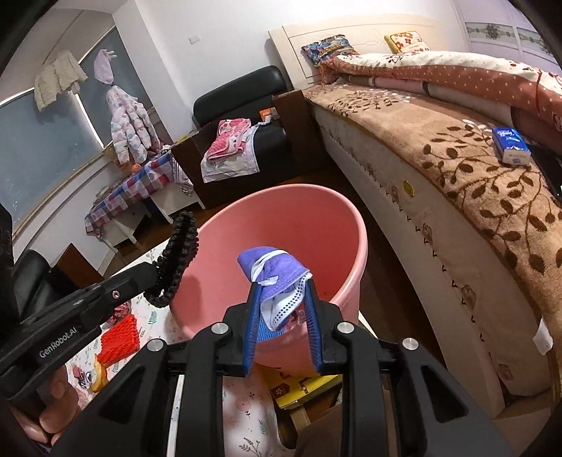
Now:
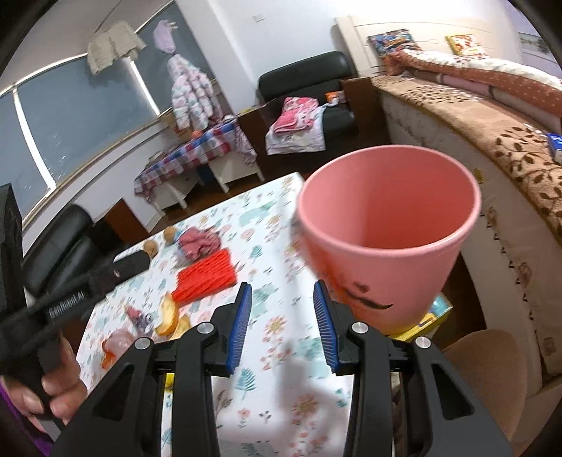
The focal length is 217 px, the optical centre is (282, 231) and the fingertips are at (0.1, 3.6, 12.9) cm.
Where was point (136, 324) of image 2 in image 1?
[78, 381]
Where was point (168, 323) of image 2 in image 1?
[98, 383]
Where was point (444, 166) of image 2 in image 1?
[335, 205]
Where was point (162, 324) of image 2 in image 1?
[95, 383]
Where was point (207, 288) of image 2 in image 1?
[119, 353]
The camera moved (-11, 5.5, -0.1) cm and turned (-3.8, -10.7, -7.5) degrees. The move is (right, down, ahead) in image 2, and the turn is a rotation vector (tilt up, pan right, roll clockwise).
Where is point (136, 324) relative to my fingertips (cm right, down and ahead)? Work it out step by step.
Same point in image 1: (78, 381)
Lens distortion: too large to triangulate
Estimated depth: about 23.5 cm
Right of the camera: about -20.7 cm
Down from the camera: about 13.1 cm
From the fingertips = (right, down, depth) - fingertips = (-20.7, 13.1, 23.5) - (0.1, 3.6, 12.9) = (-20.8, 9.5, 10.6) cm
Would the fingertips close on that exact spot? no
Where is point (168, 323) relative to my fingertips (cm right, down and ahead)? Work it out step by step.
Same point in image 1: (98, 383)
Lens distortion: too large to triangulate
Estimated depth: about 22.1 cm
Right of the camera: about -13.9 cm
Down from the camera: about 11.2 cm
From the fingertips = (right, down, depth) - fingertips = (-13.9, 11.2, 22.1) - (0.1, 3.6, 12.9) = (-14.0, 7.6, 9.2) cm
Would the fingertips close on that exact spot? no
